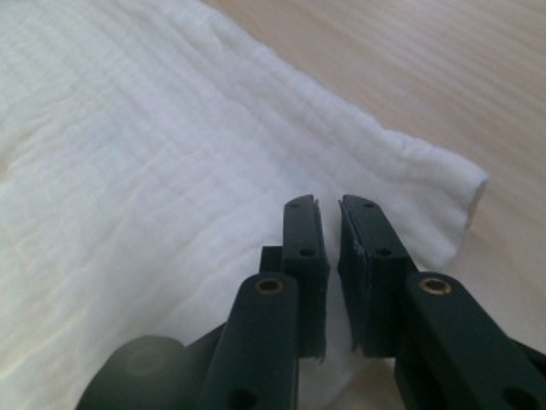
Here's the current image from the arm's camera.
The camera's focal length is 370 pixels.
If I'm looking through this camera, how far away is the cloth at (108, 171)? ~13.2cm.
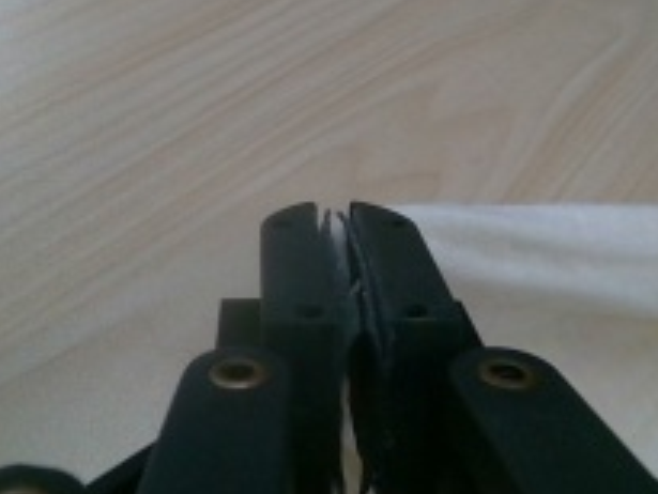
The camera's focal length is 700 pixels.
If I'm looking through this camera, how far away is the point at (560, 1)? ~26.1cm.
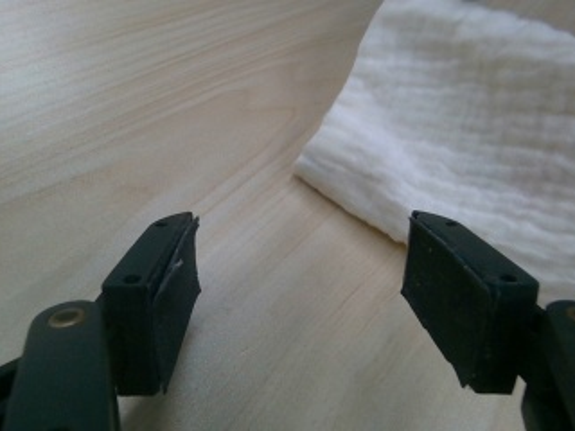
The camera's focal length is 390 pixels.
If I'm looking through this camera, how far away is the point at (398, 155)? ~18.3cm.
